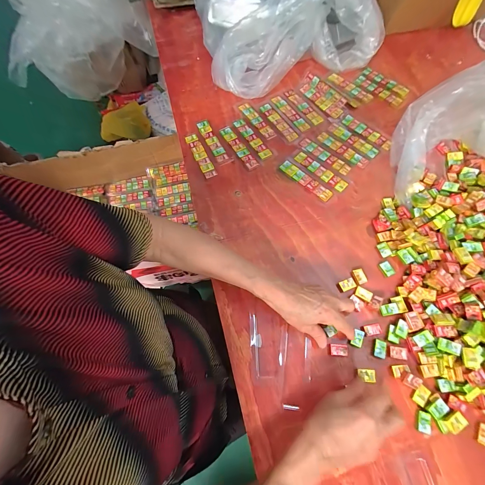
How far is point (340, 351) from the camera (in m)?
0.374
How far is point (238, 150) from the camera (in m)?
0.519
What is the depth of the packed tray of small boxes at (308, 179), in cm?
49.2
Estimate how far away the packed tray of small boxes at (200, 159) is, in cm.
51.3
